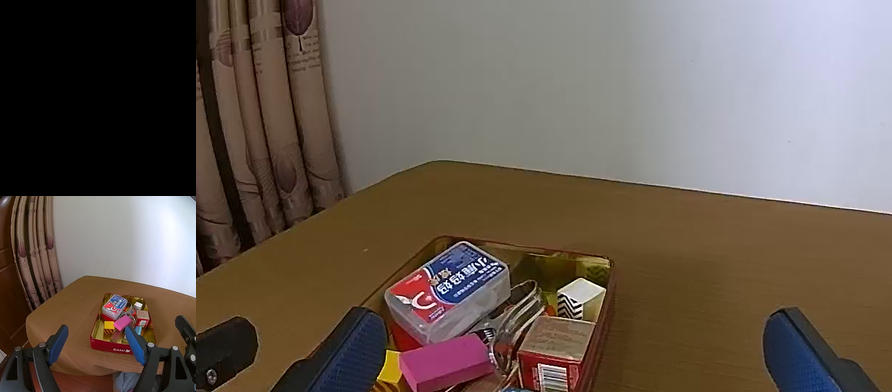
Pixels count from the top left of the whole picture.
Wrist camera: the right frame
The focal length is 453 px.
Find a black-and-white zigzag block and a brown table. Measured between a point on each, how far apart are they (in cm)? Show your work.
Black-and-white zigzag block: at (579, 298), depth ≈ 37.0 cm
Brown table: at (797, 269), depth ≈ 45.0 cm
Offset across the image ≈ 24.4 cm
Depth offset = 45.0 - 37.0 = 8.0 cm
Total distance = √(offset across the image² + depth offset²) = √(24.4² + 8.0²) = 25.7 cm
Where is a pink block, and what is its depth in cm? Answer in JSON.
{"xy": [444, 362], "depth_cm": 27.7}
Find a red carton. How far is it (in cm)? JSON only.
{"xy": [556, 347], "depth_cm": 28.8}
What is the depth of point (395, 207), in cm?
62.9
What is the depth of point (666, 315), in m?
0.396
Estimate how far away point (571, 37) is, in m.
0.669
